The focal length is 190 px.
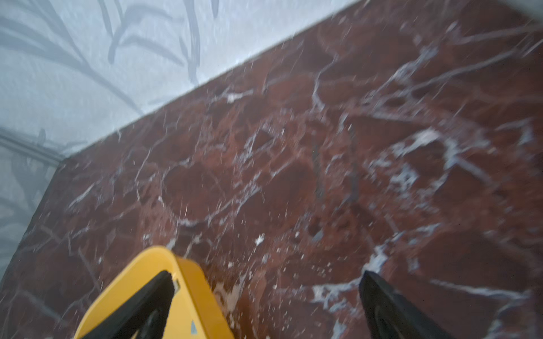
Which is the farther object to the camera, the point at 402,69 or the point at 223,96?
the point at 223,96

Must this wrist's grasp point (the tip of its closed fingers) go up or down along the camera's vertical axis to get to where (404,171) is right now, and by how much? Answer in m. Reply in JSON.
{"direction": "up", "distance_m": 0.050}

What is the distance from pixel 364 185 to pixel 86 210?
590 millimetres

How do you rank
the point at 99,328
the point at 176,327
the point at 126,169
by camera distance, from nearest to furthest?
the point at 99,328
the point at 176,327
the point at 126,169

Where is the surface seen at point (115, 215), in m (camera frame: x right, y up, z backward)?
(-0.312, -0.087, -0.402)

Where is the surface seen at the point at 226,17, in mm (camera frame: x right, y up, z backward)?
(-84, 319, -424)

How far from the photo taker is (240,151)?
0.340 m

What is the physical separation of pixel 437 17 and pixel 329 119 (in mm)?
228

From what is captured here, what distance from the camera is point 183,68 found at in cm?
49.7

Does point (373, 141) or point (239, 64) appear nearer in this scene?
point (373, 141)

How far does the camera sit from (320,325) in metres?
0.188

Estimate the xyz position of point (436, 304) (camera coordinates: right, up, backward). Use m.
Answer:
(0.151, -0.110, -0.167)

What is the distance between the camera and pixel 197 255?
282 mm

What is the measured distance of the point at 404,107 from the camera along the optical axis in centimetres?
25.6

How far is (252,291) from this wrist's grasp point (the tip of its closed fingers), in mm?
159

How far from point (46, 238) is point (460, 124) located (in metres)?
0.831

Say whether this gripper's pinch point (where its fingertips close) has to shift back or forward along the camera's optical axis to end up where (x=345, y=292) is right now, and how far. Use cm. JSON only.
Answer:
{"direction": "forward", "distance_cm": 9.8}

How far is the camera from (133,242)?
34.6 centimetres

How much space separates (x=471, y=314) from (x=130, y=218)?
1.597ft

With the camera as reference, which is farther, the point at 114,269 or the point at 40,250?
the point at 40,250

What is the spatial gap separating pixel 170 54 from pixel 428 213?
1.880ft

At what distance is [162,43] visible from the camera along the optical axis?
450mm

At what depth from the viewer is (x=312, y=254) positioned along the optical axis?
220mm

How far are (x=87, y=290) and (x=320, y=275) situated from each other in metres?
0.411

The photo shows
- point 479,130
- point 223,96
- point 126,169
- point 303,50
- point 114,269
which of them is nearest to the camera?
point 479,130

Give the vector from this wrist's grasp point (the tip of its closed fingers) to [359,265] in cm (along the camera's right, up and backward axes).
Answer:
(10.0, -4.2, -10.4)

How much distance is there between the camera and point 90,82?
19.63 inches
